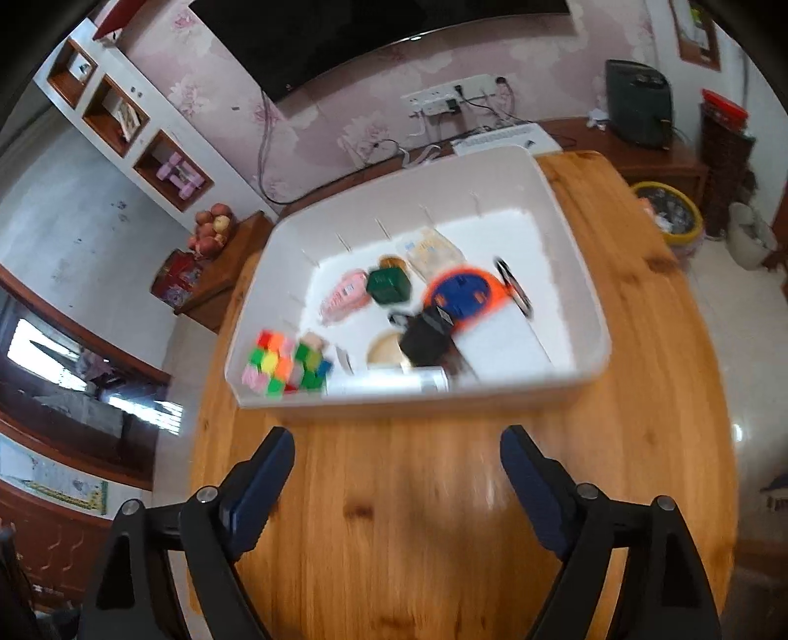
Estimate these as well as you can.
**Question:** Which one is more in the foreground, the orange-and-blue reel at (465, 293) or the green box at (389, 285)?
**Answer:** The orange-and-blue reel

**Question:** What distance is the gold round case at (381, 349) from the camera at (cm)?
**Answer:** 27.8 cm

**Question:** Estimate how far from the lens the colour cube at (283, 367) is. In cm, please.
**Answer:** 23.9 cm

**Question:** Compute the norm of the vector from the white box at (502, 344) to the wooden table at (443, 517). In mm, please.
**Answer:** 139 mm

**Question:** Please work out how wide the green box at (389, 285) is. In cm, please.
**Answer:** 4.5 cm

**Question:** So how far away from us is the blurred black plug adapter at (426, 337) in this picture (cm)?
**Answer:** 21.3 cm

